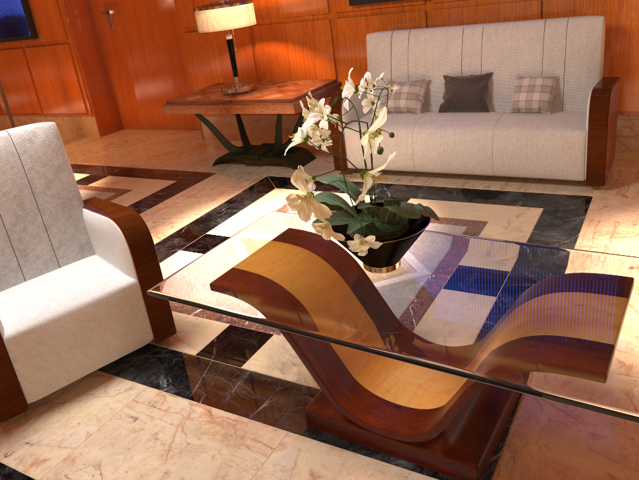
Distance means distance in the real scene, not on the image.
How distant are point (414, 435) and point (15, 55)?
22.3 feet

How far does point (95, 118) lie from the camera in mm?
6587

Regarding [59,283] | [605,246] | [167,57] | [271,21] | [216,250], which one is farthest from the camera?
[167,57]

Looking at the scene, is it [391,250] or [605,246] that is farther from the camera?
[605,246]

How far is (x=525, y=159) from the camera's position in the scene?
3.62m

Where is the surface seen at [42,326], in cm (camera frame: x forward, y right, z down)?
(220, -102, 32)

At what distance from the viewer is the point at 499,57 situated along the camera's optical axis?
153 inches

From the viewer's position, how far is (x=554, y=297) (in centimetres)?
166

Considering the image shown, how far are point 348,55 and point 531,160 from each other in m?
1.83

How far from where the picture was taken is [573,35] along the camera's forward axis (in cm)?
363

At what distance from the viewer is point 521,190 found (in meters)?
3.67

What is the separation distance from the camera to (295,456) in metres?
1.92

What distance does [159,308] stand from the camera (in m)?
2.51

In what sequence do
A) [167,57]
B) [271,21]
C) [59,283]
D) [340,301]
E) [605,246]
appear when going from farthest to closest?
[167,57], [271,21], [605,246], [59,283], [340,301]

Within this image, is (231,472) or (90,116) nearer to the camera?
(231,472)

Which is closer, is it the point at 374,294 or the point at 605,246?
the point at 374,294

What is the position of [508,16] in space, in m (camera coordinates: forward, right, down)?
(4.02, 1.29, -1.53)

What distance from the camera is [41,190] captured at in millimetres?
2484

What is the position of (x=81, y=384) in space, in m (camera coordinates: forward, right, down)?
(2.41, -0.96, 0.58)

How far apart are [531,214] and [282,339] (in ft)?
5.47

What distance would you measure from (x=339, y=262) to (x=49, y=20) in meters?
5.68

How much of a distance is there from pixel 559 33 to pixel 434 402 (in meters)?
2.76

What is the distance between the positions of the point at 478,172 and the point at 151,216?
7.26 feet
